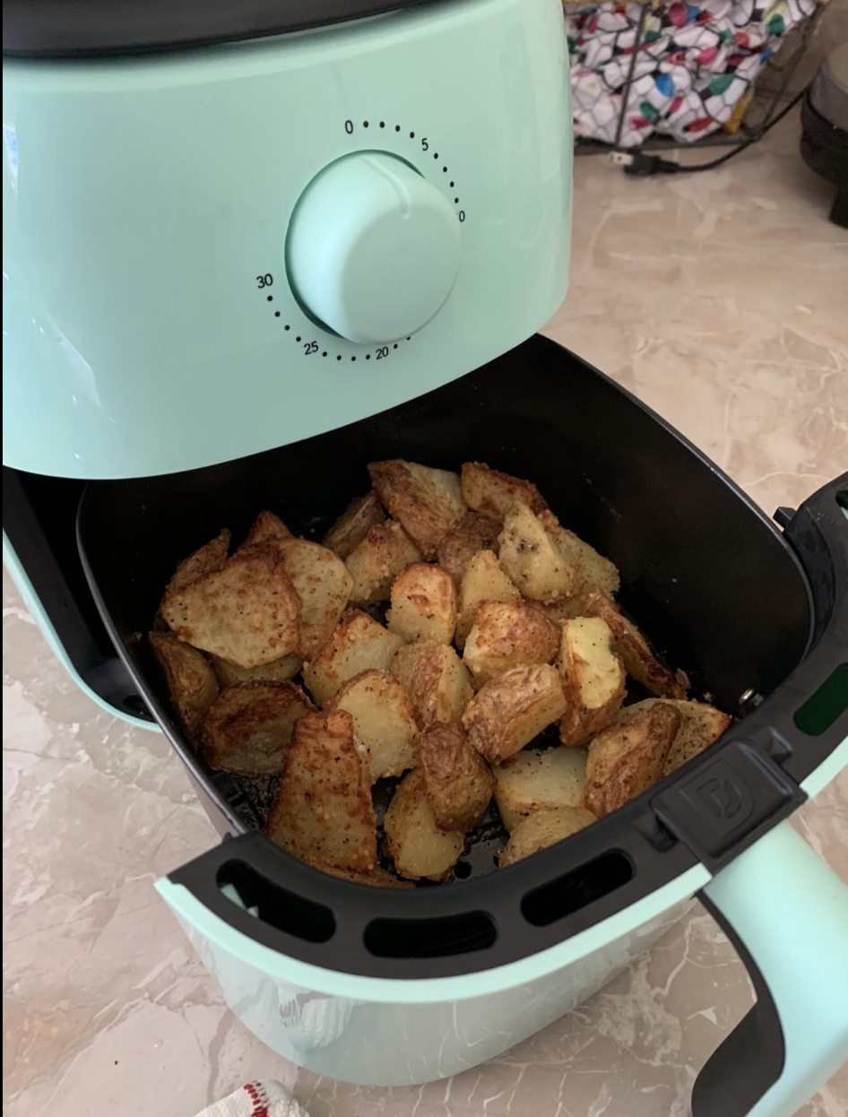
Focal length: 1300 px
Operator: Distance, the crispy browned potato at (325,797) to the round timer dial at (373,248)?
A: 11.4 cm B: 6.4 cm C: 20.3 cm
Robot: C
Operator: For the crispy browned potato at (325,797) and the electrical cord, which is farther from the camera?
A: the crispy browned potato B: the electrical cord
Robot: B
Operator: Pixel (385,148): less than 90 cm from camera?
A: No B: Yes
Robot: B
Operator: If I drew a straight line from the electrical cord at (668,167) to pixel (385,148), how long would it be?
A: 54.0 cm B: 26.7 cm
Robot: A
